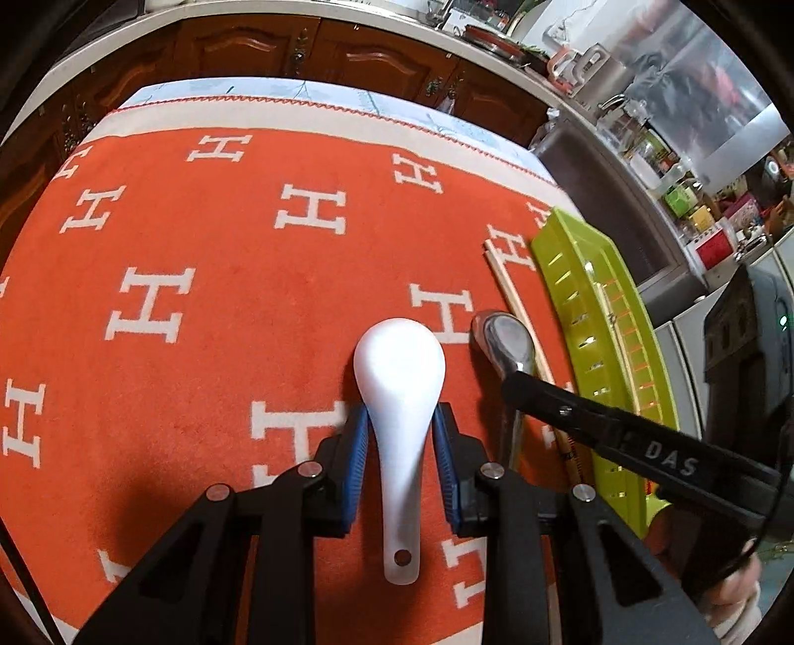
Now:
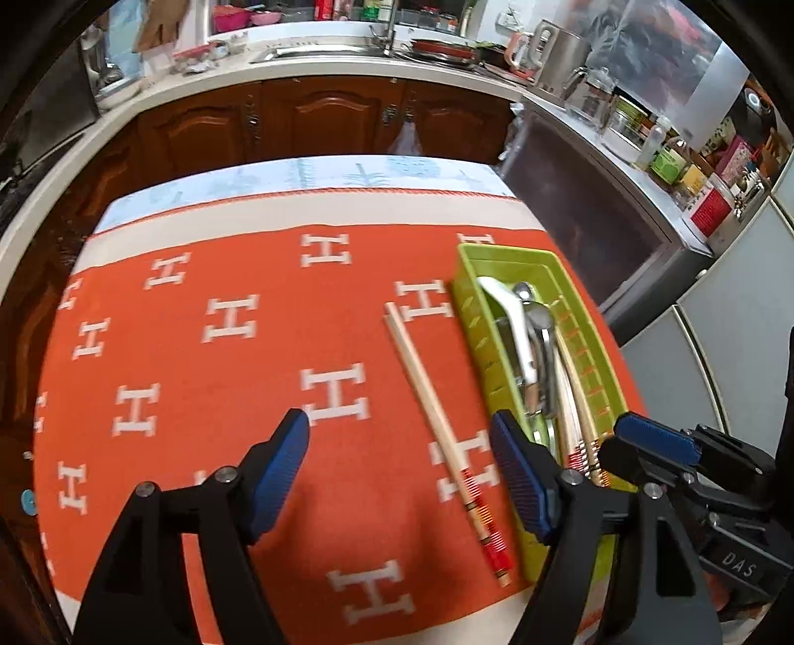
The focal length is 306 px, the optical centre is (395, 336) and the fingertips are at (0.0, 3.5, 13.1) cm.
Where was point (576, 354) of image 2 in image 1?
[625, 333]
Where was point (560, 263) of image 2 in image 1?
[616, 253]
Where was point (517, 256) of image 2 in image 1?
[586, 235]
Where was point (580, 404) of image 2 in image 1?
[628, 376]
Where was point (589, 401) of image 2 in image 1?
[634, 375]
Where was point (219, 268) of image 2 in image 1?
[292, 157]
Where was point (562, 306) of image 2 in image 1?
[615, 288]
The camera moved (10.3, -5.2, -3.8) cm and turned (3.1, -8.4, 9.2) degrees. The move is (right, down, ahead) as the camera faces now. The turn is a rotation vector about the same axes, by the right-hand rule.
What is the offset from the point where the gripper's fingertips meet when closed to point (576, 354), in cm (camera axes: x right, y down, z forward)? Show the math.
Same point in image 1: (625, 333)
Lens distortion: too large to triangulate
Estimated depth ≈ 26.1 cm
Right of the camera ≈ 17.7 cm
Down from the camera ≈ 1.8 cm
Offset = (right, down, depth) - fingertips = (17.7, 1.8, 26.1) - (0.0, 3.5, 13.1) = (17.7, -1.7, 13.0) cm
Between the fingers? no
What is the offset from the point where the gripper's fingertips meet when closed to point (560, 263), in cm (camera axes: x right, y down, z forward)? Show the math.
Same point in image 1: (616, 253)
Lens distortion: too large to triangulate
Estimated depth ≈ 28.0 cm
Right of the camera ≈ 17.2 cm
Down from the camera ≈ -7.6 cm
Offset = (right, down, depth) - fingertips = (17.2, -7.6, 28.0) - (0.0, 3.5, 13.1) = (17.2, -11.1, 14.9) cm
Between the fingers? no
